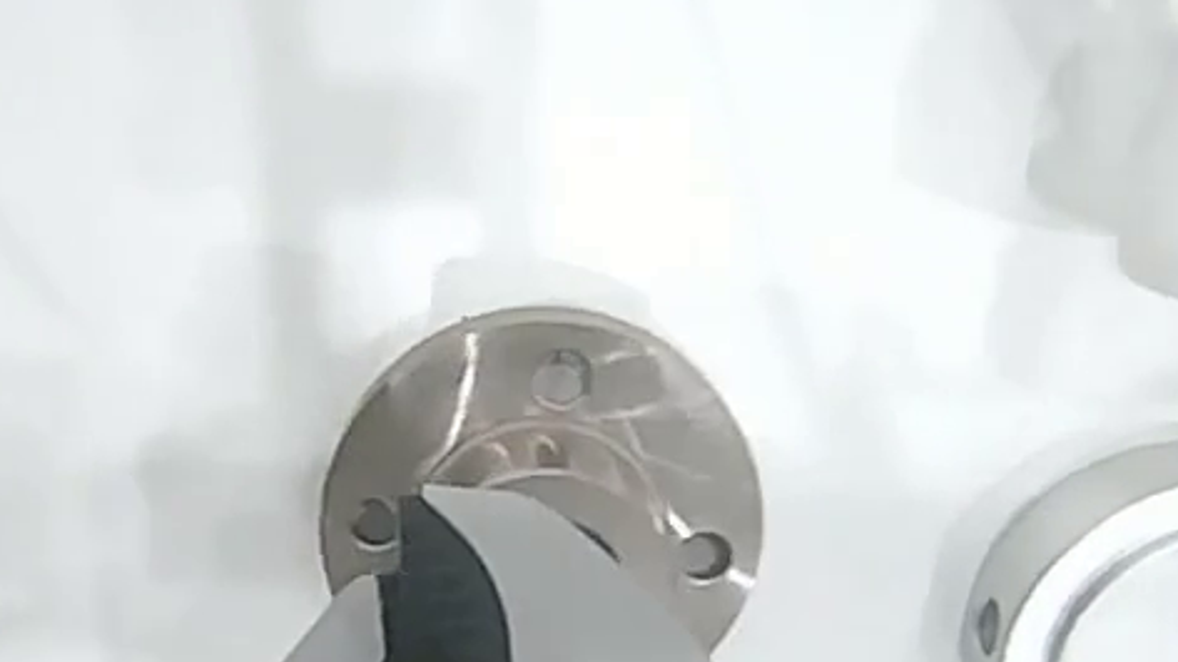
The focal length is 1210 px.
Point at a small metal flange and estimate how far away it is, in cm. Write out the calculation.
Position in the image: (616, 441)
Edge pixels: (343, 431), (760, 495)
Size in pixels = √((760 − 343)² + (495 − 431)²) = 422 px
True size ≈ 5.4 cm
Distance = focal length × true size / size in pixels = 1210 × 5.4 / 422 = 15.5 cm
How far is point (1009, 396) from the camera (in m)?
0.152
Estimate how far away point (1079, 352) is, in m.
0.150
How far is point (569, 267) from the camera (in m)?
0.150
